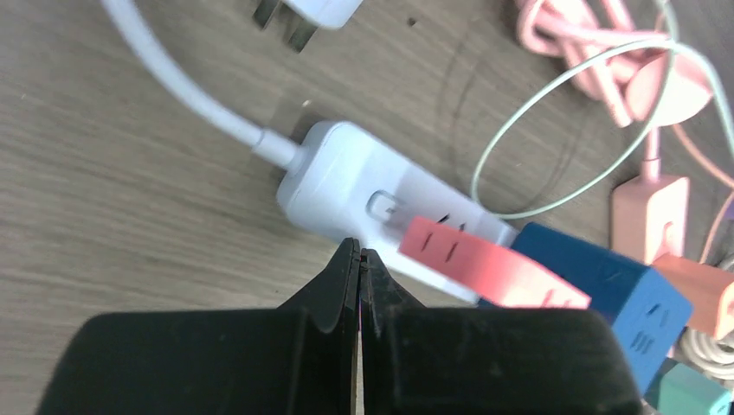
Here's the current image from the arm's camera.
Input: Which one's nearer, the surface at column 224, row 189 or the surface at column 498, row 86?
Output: Looks like the surface at column 224, row 189.
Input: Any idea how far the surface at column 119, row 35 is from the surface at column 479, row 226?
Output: approx 0.161 meters
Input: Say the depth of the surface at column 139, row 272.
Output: About 0.144 meters.
